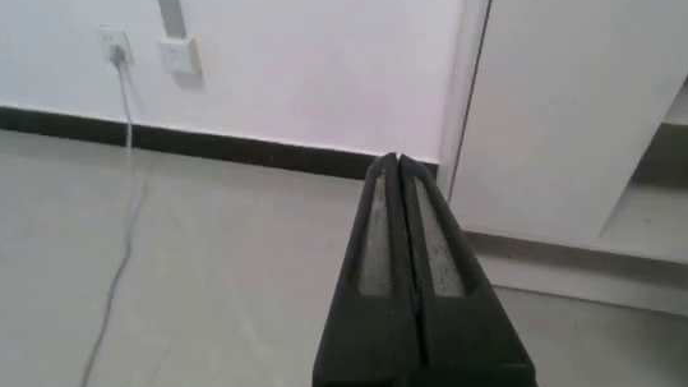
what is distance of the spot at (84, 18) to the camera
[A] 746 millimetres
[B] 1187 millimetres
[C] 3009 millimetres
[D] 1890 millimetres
[A] 746 millimetres
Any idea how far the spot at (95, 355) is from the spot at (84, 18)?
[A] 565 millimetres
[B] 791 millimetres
[A] 565 millimetres
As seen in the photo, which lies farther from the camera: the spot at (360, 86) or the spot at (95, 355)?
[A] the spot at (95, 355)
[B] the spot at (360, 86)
[B] the spot at (360, 86)
